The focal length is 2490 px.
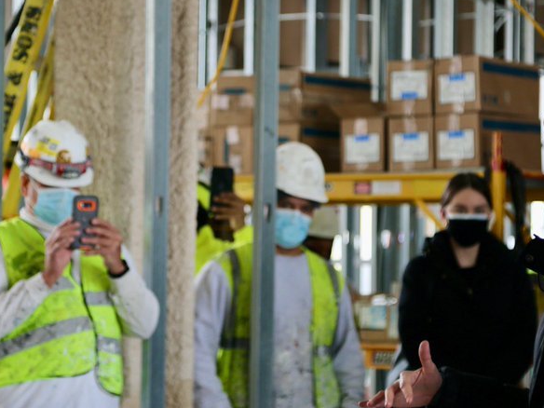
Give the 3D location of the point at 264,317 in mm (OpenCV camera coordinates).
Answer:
(-32, 463, 10191)

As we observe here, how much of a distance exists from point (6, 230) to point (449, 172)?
4.95 m

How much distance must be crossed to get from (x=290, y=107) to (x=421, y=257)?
12.5 feet

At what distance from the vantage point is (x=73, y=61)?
982 centimetres

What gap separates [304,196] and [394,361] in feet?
7.70

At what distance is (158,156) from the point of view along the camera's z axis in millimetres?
9589

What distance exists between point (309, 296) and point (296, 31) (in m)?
18.9

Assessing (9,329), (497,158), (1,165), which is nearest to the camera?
(9,329)

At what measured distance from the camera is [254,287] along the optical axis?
1022cm

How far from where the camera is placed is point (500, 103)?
1379cm

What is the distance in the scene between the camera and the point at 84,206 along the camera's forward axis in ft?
27.5

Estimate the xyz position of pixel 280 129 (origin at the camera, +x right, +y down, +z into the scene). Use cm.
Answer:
(5, -43, 1440)

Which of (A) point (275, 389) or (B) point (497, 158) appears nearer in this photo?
(A) point (275, 389)

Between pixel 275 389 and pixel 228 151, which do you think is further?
pixel 228 151

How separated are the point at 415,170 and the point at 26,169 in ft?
16.9

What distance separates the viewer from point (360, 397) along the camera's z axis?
426 inches

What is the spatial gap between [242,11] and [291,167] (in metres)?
17.0

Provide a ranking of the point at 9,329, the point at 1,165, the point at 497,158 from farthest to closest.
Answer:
the point at 497,158 → the point at 1,165 → the point at 9,329

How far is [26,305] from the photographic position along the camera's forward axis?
840cm

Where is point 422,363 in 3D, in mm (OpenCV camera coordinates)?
(320, 340, 5294)

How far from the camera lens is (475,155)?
43.8 ft

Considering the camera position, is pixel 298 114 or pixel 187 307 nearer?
pixel 187 307

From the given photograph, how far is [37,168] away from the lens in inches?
349
